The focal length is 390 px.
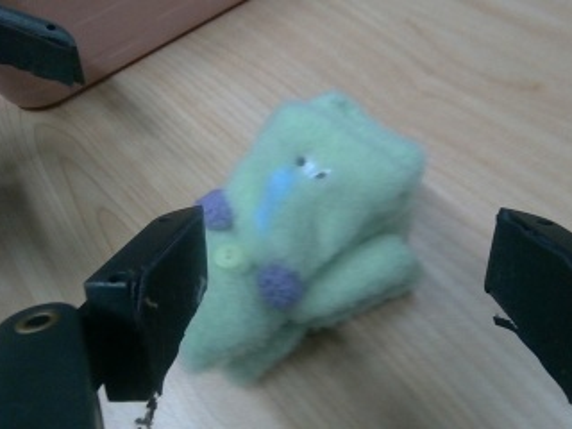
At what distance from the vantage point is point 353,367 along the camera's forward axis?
0.500 feet

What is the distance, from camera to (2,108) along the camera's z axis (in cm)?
26.5

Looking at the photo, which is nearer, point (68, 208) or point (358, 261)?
point (358, 261)

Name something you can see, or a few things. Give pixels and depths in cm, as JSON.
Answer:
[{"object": "fleece", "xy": [315, 233], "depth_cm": 14.1}]

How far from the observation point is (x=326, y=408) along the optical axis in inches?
5.76

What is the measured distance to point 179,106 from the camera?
24.3 centimetres

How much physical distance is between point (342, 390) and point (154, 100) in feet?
0.657

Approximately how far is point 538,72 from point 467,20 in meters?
0.062

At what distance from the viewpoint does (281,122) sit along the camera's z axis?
0.157 meters

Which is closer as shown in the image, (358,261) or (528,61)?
(358,261)

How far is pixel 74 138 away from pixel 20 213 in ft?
0.175

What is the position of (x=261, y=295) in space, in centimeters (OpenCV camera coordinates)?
(-0.9, 2.9, 14.2)

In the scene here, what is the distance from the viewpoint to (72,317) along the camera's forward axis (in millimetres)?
66

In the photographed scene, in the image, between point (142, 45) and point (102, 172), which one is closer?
point (102, 172)

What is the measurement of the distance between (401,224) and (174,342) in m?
0.106

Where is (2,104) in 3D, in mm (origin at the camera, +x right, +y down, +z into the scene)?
(-187, -73, 267)

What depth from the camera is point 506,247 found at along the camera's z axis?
0.086 m

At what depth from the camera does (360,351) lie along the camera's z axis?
0.508ft
